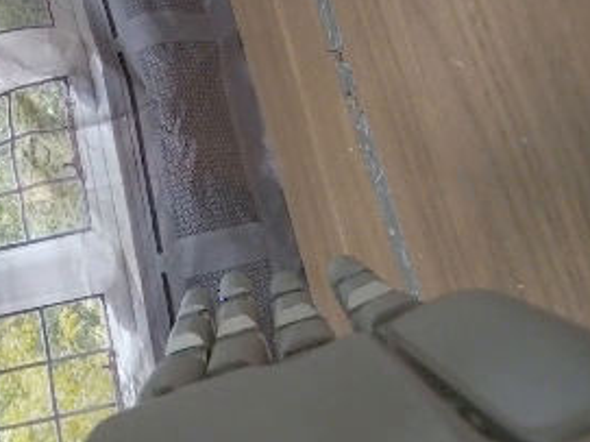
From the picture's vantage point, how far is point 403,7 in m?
0.24

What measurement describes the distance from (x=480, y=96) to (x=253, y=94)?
1.374ft

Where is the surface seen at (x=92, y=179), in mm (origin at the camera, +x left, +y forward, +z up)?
(217, 492, 43)

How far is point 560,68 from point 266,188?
41.9 centimetres

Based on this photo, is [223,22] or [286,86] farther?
[223,22]

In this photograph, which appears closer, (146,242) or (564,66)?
(564,66)

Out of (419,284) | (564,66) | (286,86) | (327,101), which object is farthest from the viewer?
(286,86)

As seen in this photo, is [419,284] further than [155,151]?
No

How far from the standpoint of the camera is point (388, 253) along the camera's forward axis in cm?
32.8

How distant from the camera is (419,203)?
0.901 feet

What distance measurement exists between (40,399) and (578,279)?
18.36 inches

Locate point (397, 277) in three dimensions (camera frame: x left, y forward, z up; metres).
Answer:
(-0.057, 0.326, -0.033)

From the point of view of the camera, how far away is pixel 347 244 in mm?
401

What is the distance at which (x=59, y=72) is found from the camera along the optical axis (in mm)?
499

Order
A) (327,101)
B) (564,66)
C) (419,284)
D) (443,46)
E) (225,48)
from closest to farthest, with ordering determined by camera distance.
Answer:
(564,66) < (443,46) < (419,284) < (327,101) < (225,48)

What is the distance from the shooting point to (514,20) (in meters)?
0.18

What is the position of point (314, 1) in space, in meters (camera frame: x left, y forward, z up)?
(-0.008, 0.347, 0.132)

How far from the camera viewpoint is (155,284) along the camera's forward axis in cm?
49.6

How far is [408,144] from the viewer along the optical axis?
10.64 inches

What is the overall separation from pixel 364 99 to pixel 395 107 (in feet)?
0.11

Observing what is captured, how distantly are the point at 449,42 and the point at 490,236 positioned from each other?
0.07m

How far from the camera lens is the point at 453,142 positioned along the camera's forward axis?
0.23 metres

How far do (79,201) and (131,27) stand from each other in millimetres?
202
